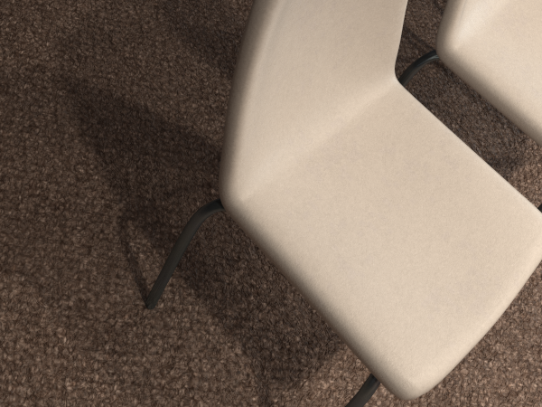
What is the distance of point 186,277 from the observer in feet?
5.54

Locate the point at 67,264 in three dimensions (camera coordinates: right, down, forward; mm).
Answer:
(-404, 117, 1636)

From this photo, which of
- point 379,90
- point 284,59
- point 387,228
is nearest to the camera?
point 284,59

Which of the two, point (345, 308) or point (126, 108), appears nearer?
point (345, 308)

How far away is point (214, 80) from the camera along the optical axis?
195cm

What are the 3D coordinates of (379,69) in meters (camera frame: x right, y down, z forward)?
(0.20, -0.24, 1.41)

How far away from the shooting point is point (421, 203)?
1363mm

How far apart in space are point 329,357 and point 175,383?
318mm

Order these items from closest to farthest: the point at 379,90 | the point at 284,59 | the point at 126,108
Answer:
the point at 284,59
the point at 379,90
the point at 126,108

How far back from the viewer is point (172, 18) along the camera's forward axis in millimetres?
2007

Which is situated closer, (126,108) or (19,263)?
(19,263)

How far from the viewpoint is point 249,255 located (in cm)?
175

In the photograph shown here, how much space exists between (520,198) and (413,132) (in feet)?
0.73

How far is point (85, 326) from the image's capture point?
5.21 feet

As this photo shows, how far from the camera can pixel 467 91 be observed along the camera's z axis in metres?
2.15

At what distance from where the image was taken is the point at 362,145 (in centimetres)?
139

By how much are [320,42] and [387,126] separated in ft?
0.76

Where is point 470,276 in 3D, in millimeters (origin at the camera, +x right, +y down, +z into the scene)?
(328, 119, 1314)

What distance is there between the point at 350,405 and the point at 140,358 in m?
0.49

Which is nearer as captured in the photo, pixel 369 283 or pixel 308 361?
pixel 369 283

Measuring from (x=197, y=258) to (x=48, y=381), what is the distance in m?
0.37

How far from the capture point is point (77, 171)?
68.4 inches

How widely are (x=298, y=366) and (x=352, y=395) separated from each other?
0.41 feet
